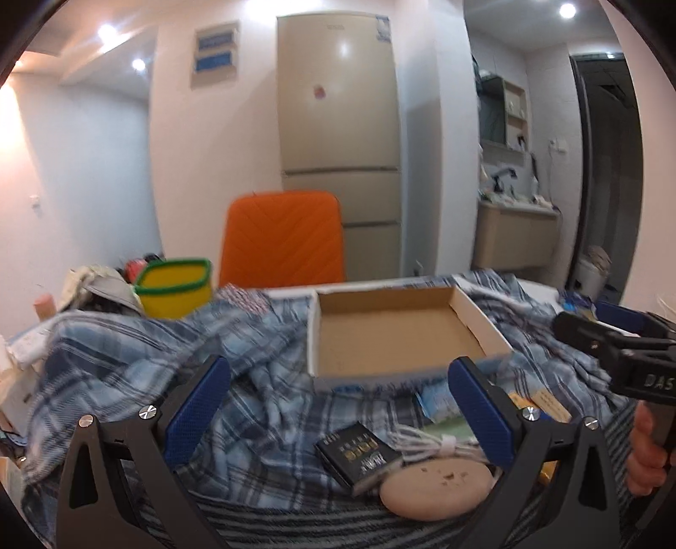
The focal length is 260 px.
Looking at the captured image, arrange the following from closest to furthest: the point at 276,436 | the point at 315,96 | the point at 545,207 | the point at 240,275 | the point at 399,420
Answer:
the point at 276,436
the point at 399,420
the point at 240,275
the point at 315,96
the point at 545,207

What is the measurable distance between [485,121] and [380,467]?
2064mm

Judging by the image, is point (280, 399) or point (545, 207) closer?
point (280, 399)

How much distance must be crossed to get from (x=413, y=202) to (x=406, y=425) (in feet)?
4.996

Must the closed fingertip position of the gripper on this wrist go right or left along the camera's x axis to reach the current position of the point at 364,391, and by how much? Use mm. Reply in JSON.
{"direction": "right", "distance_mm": 29}

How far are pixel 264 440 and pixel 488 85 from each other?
88.16 inches

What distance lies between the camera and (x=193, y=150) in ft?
4.219

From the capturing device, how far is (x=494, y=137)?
142.6 cm

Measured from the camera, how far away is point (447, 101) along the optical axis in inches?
38.73

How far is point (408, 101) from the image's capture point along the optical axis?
4.265 ft

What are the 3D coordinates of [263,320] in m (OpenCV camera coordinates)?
(-0.117, 0.061, 0.401)

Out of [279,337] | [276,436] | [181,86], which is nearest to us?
[276,436]

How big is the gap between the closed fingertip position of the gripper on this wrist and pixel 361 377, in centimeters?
13.1

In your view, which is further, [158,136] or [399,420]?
[158,136]

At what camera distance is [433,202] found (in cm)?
129.1

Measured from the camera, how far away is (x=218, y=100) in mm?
1179

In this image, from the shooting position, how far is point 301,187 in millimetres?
1023

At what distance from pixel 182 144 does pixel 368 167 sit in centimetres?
118.8

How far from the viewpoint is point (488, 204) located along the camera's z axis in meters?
1.232

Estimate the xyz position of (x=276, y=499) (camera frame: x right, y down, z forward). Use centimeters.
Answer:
(-5.0, 18.0, 15.4)

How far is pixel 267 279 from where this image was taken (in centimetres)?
71.4

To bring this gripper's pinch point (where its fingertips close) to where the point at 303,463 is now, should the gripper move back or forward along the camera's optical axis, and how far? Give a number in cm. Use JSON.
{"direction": "forward", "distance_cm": 4.6}

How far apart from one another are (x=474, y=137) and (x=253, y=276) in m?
1.267

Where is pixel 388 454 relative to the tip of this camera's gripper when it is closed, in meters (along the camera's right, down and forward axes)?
(0.042, 0.107, 0.046)

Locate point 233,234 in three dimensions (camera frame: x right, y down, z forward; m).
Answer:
(-0.298, -0.139, 0.703)

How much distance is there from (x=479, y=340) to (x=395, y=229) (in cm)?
89.0

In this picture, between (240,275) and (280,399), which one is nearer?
(280,399)
